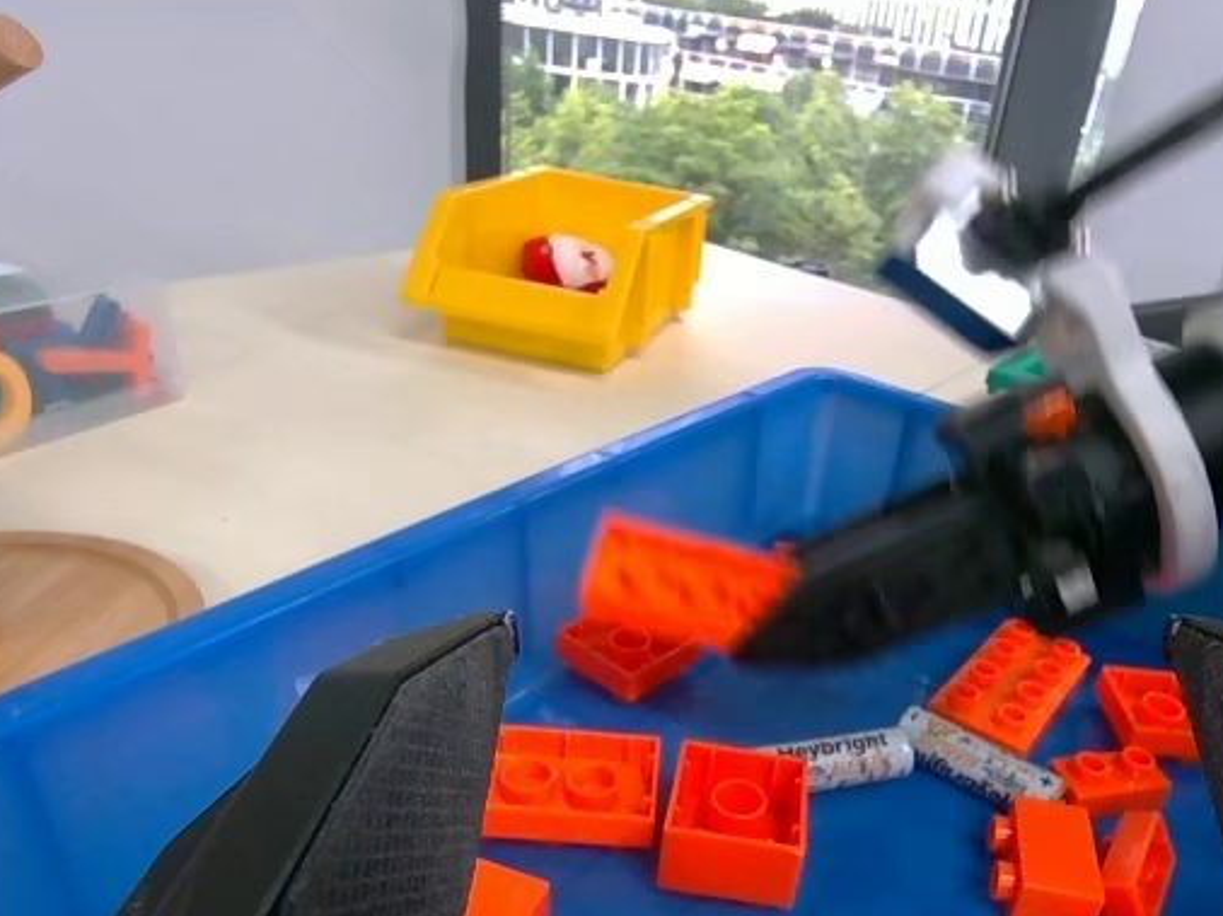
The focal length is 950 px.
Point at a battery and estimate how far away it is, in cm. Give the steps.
Pixel: (958, 755)
Opposite edges: (903, 728), (1046, 799)
Size in pixels = sqrt((1046 - 903)^2 + (799 - 728)^2) = 160 px
Real size: about 4.2 cm
Depth = focal length * real size / size in pixels = 950 * 4.2 / 160 = 24.9 cm
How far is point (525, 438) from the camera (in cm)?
44.8
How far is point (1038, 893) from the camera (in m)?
0.213
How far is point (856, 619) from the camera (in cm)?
22.9
